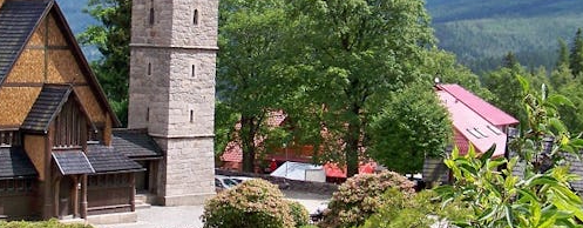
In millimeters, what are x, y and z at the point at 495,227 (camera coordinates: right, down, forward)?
(1132, 629, 5758)

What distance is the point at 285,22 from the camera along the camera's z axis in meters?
45.6

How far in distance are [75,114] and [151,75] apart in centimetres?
528

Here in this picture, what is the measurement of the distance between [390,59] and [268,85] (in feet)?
18.8

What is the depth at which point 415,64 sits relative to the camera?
1708 inches

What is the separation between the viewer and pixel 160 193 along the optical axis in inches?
1449

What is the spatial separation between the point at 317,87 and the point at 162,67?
8499mm

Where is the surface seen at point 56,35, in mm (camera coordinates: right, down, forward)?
(-7553, -2511, 32883)

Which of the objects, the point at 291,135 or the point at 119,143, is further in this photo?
the point at 291,135

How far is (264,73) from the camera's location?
44451 mm

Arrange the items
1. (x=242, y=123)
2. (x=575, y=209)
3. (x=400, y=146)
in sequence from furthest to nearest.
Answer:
1. (x=242, y=123)
2. (x=400, y=146)
3. (x=575, y=209)

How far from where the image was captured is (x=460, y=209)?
7.12m

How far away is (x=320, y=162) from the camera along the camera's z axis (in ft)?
145

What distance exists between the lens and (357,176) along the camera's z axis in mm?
31496

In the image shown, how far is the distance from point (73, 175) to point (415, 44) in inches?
706

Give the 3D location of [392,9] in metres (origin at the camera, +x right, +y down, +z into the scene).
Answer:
(4.12, -4.25, 42.28)

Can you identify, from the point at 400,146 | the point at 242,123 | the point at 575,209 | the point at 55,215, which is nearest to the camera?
the point at 575,209

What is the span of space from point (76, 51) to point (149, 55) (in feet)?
13.6

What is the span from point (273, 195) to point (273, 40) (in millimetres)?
18475

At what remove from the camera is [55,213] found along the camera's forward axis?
3144cm

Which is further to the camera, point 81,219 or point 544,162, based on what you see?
point 81,219

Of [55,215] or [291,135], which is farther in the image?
[291,135]

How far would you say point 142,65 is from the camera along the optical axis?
1461 inches
